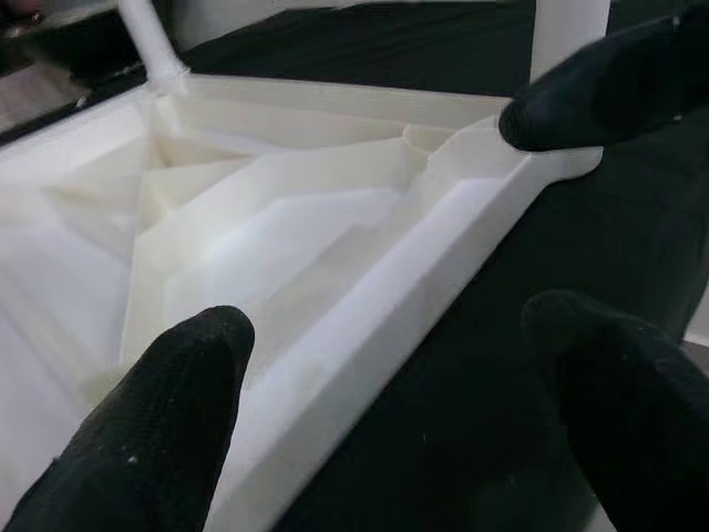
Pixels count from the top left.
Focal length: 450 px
Taking depth into account, the spot at pixel column 666, row 405 and the spot at pixel column 581, row 108 are 9 centimeters apart.
Comparing the spot at pixel column 581, row 108 and the spot at pixel column 198, row 412, the more distant object is the spot at pixel column 581, row 108.
The distance between the camera and the spot at pixel column 315, row 401 comes out to 17 centimeters.
